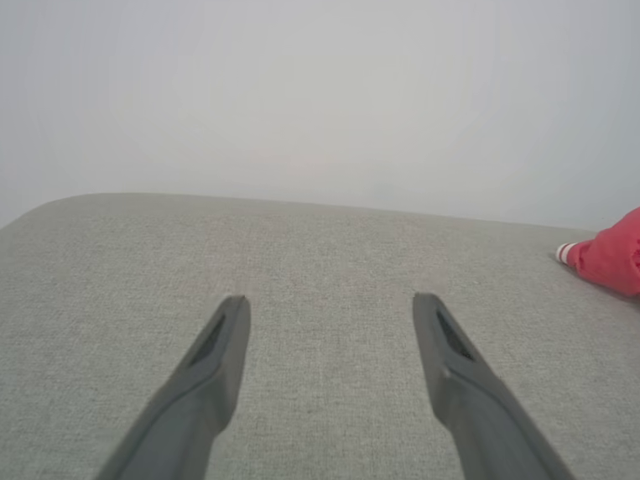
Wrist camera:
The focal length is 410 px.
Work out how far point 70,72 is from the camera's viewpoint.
approximately 58.1 centimeters
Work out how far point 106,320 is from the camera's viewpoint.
approximately 28.9 centimeters
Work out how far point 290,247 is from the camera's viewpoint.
approximately 38.7 centimeters
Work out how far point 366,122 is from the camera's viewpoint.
approximately 62.6 centimeters
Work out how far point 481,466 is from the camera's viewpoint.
approximately 6.3 centimeters
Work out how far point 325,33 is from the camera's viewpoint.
approximately 57.0 centimeters
